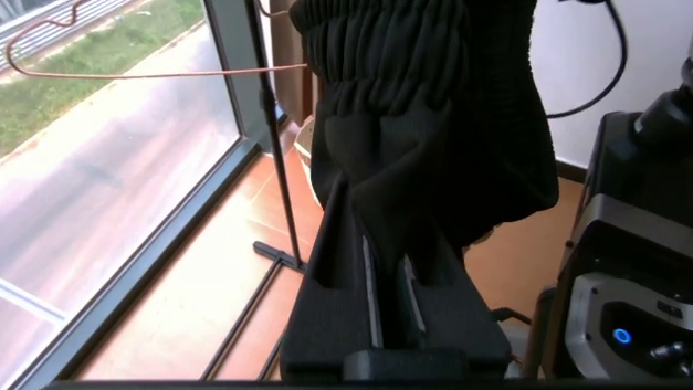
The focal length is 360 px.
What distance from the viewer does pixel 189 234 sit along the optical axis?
1.433 meters

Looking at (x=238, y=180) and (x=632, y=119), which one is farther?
(x=238, y=180)

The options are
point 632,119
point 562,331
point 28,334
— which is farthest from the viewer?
point 28,334

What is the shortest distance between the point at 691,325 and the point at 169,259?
1.443m

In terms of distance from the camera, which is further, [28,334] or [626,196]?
[28,334]

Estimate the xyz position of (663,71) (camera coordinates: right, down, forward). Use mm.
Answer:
(1052, -412, 1184)

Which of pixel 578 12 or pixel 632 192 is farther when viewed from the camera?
pixel 578 12

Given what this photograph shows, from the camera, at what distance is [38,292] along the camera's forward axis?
110.8 cm

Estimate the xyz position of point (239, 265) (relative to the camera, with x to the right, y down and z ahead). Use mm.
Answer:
(-408, 269, 1362)

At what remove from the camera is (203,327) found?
1222mm

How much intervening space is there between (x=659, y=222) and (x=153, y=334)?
1.371 meters

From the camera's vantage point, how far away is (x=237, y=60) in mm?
1345

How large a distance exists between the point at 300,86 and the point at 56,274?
1.086 meters

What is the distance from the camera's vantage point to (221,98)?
1489 millimetres

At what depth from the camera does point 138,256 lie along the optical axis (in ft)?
4.352

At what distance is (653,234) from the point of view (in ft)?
1.561

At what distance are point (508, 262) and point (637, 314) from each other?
1.027 metres

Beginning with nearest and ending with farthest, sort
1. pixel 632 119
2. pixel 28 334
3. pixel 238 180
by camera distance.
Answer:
pixel 632 119 < pixel 28 334 < pixel 238 180

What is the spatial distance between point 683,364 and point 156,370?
4.227 ft

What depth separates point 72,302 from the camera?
4.000ft

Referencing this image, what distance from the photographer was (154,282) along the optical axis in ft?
4.306

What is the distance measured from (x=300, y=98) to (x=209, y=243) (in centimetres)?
71.4

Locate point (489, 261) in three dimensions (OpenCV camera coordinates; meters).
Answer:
(0.561, 0.262, 1.414)
